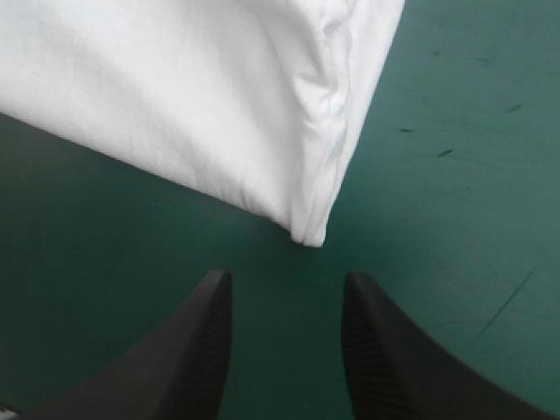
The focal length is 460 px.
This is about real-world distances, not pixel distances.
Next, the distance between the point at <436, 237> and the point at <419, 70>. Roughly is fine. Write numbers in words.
three inches
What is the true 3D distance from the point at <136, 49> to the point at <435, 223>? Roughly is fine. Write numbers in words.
six inches
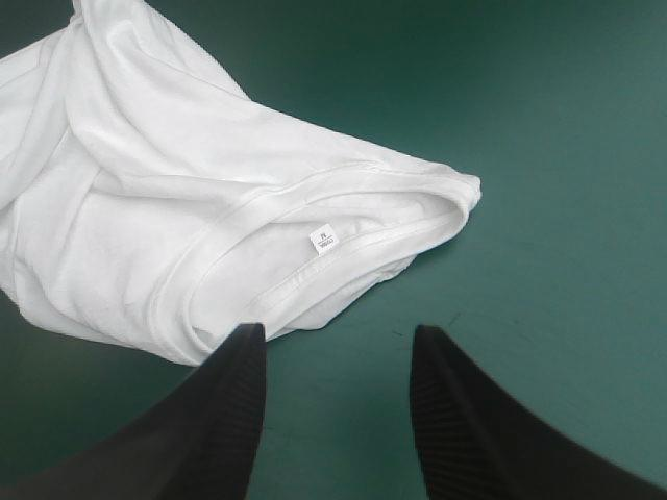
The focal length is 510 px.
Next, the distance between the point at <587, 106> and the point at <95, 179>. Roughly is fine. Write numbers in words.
fourteen inches
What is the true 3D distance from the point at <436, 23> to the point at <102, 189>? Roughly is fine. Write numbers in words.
eleven inches
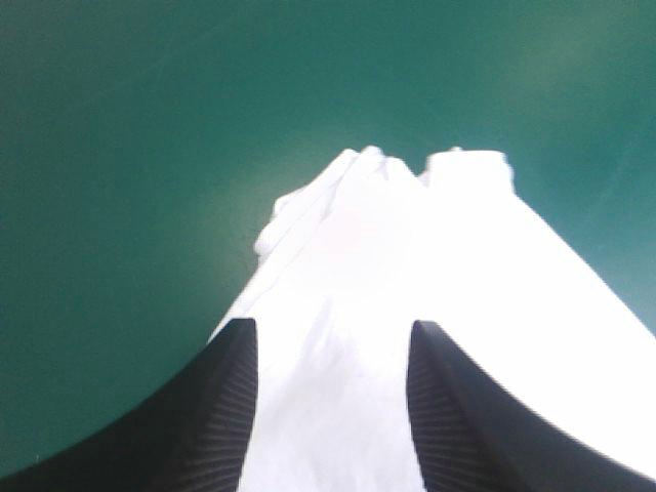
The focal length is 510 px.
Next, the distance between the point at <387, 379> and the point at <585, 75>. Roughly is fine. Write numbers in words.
seven inches
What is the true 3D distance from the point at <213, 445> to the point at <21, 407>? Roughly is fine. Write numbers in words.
ten inches
